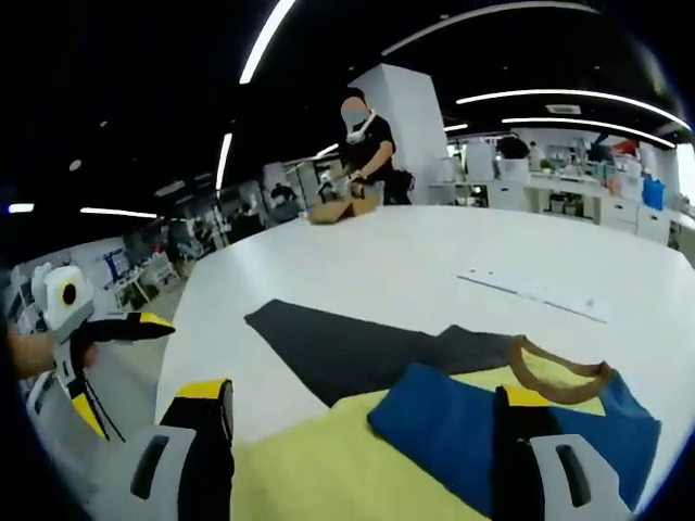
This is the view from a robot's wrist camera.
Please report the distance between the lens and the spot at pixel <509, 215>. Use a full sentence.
The spot at pixel <509, 215> has a depth from the camera of 681mm.
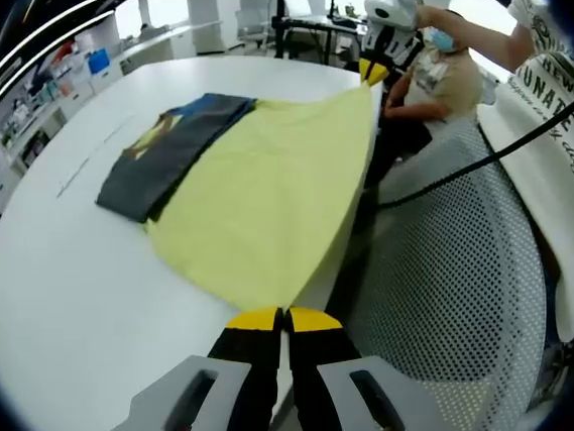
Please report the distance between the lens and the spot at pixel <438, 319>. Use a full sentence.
The spot at pixel <438, 319> has a depth from the camera of 105mm.
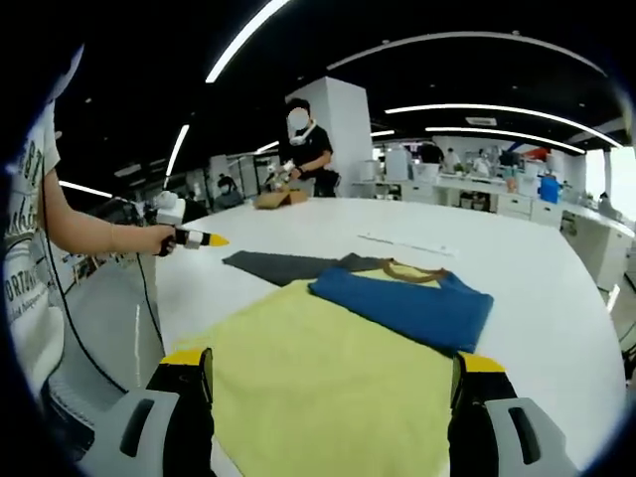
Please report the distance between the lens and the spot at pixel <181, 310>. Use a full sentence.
The spot at pixel <181, 310> has a depth from the camera of 352mm.
